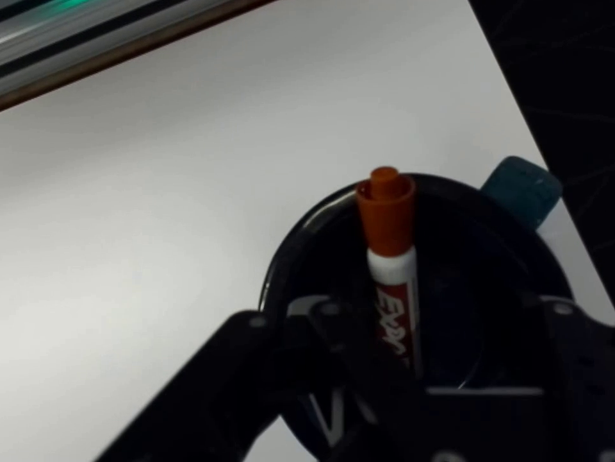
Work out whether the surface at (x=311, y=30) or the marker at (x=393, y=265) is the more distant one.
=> the surface at (x=311, y=30)
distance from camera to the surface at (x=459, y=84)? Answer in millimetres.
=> 260 millimetres
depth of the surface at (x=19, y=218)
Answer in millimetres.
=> 297 millimetres
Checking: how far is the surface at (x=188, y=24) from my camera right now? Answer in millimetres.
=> 296 millimetres
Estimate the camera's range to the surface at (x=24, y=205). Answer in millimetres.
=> 298 millimetres
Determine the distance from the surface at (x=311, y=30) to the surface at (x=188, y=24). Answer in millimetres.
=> 78 millimetres
